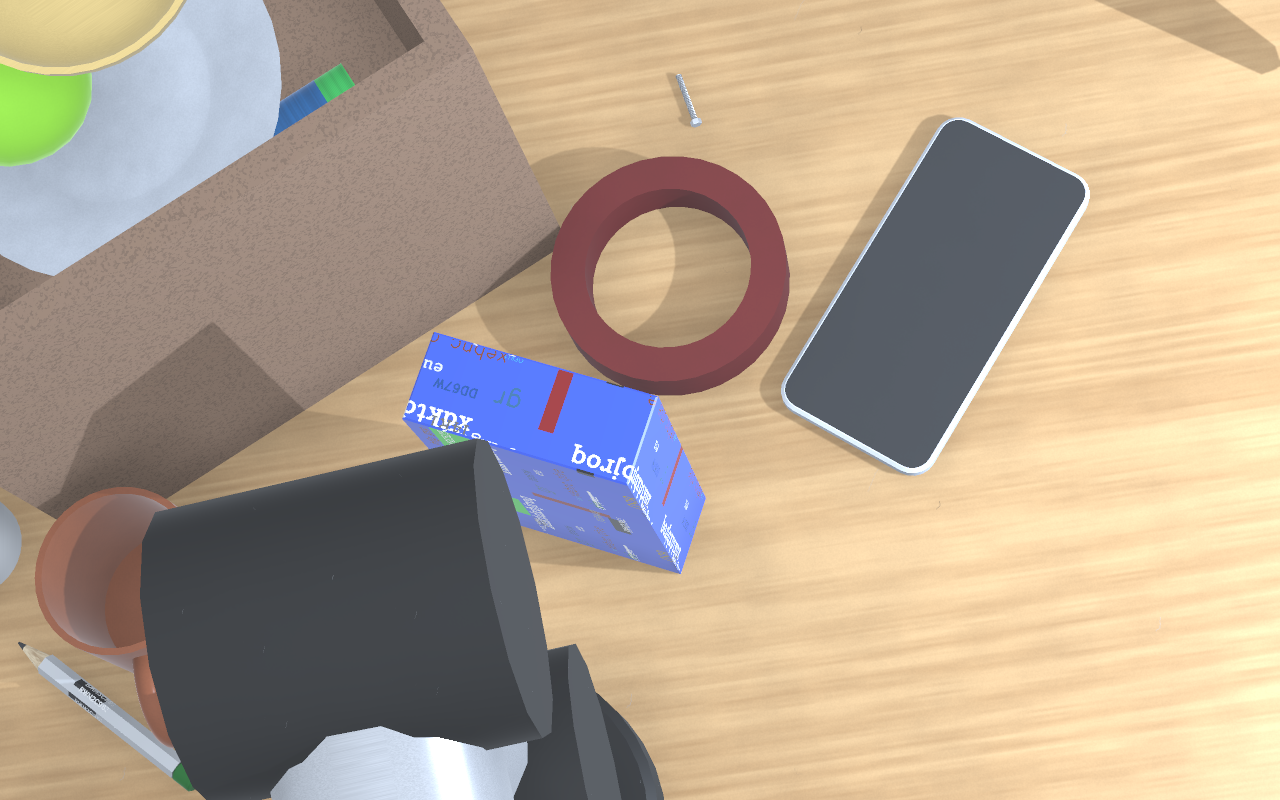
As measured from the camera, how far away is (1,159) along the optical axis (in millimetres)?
990

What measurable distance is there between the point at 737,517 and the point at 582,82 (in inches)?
8.93

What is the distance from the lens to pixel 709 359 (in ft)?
3.373

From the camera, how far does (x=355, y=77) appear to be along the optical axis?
111.2cm

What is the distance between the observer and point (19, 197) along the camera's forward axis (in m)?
1.031

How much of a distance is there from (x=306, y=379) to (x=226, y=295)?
122 millimetres

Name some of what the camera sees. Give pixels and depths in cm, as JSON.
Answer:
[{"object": "phone", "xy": [935, 295], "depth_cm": 103.8}, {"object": "pencil", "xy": [108, 714], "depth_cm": 103.6}]

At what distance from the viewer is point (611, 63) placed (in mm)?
1099

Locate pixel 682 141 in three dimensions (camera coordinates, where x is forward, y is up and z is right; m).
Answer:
(1.084, 0.122, 0.020)

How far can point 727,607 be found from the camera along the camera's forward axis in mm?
1021

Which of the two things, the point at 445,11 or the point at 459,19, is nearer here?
the point at 445,11

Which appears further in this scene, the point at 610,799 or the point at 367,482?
the point at 610,799

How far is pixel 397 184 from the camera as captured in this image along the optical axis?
0.929 meters

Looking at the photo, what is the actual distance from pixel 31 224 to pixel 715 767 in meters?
0.388

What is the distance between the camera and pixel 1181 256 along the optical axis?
103.7cm

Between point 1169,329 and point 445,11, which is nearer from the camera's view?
point 445,11

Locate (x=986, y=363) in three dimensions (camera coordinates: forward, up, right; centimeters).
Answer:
(102.7, 1.6, 15.5)

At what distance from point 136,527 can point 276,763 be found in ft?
1.020
